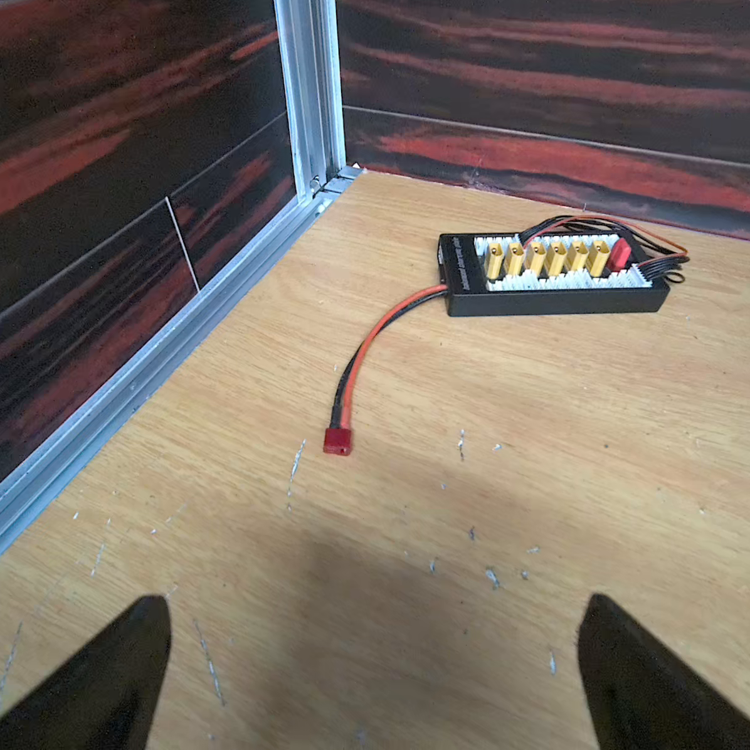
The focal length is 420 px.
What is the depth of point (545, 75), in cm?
33.6
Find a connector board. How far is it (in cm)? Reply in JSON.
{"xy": [565, 273], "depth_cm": 28.5}
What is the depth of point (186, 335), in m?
0.33
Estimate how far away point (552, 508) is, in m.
0.20
